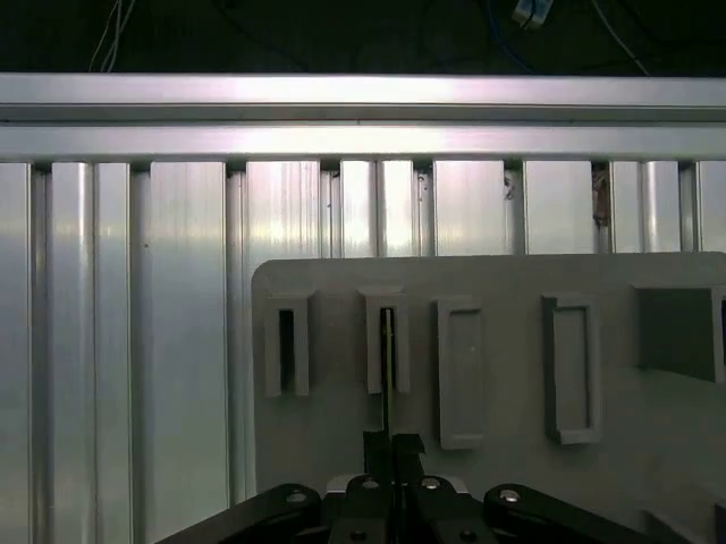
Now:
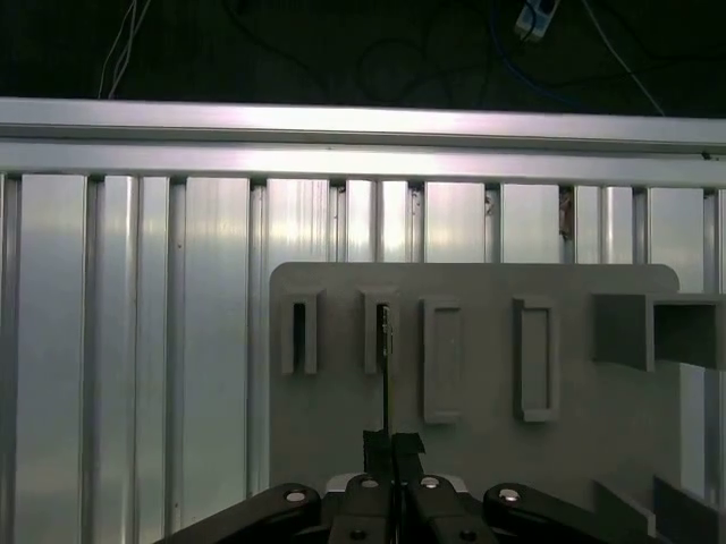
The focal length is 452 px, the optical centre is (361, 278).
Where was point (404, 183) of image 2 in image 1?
[408, 163]
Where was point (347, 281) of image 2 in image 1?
[344, 281]
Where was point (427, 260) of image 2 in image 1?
[438, 253]
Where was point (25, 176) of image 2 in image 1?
out of view
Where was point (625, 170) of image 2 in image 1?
[669, 142]
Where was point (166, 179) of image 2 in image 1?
[125, 166]
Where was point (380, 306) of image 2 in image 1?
[384, 310]
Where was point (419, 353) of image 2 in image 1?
[432, 364]
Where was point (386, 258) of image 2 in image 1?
[389, 253]
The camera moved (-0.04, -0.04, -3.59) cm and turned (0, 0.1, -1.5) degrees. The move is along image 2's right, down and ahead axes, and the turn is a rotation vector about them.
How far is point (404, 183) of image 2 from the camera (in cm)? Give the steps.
In image 1: (408, 163)
Lens distortion: small
Without the rotation = (408, 163) rotated by (0, -0.1, 1.5) degrees = (410, 164)
Parallax in y = 164 - 183 = -19 px
Pixels from centre = 164 - 278 = -114 px
Depth = (focal length * move down - pixels from centre * move ahead) / parallax = (452 * (-0.04) - (-114) * (-3.59)) / (-19) = (-18.08 - 409.26) / (-19) = -427.34 / (-19) = 22.5 cm
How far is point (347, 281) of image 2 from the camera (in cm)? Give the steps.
In image 1: (344, 281)
Lens distortion: small
Without the rotation = (344, 281) rotated by (0, -0.1, 1.5) degrees = (343, 281)
Parallax in x = 343 - 347 = -4 px, too small to triangulate
Depth: about 21.8 cm
